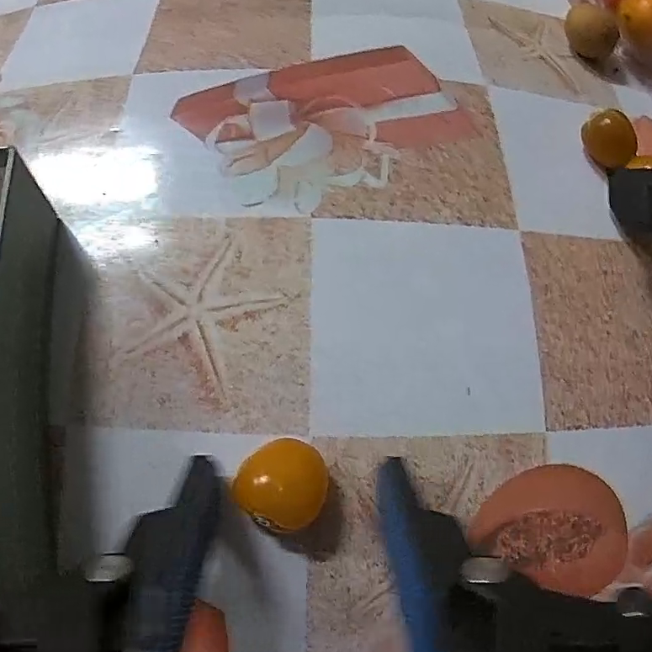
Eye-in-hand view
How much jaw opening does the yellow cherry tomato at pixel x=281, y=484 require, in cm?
Approx. 2.1 centimetres.
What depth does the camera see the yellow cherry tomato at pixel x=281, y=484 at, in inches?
Approx. 4.3 inches.
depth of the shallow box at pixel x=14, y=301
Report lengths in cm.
Approx. 11.6 centimetres.
